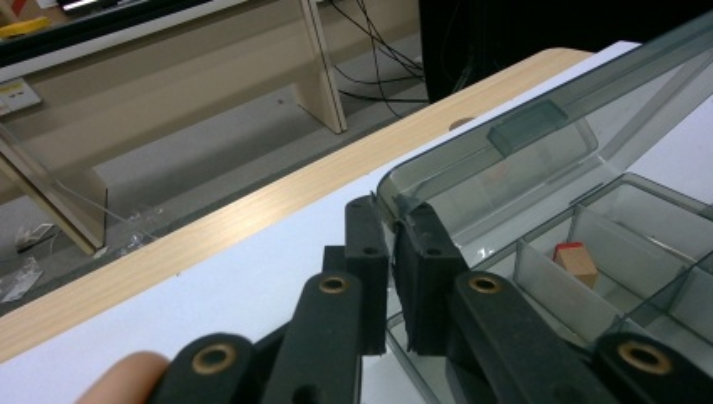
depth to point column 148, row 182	1871 millimetres
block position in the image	column 577, row 260
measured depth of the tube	Not in frame
